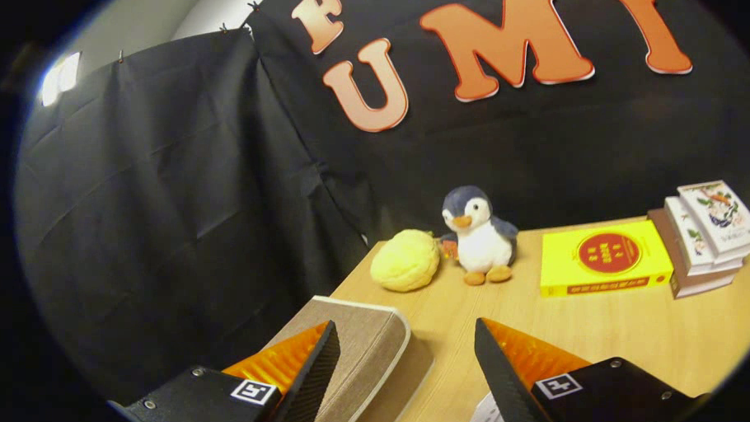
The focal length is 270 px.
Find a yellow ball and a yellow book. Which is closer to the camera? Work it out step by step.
Yellow ball: pixel (405, 260), depth ≈ 57.9 cm
Yellow book: pixel (603, 257), depth ≈ 40.9 cm
Depths: 40.9 < 57.9
Answer: yellow book
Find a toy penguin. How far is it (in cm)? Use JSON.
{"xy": [478, 235], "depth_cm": 53.5}
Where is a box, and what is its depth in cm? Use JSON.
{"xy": [353, 363], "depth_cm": 27.6}
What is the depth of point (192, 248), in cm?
72.7
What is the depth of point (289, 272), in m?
0.987
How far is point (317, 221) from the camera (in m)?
1.047
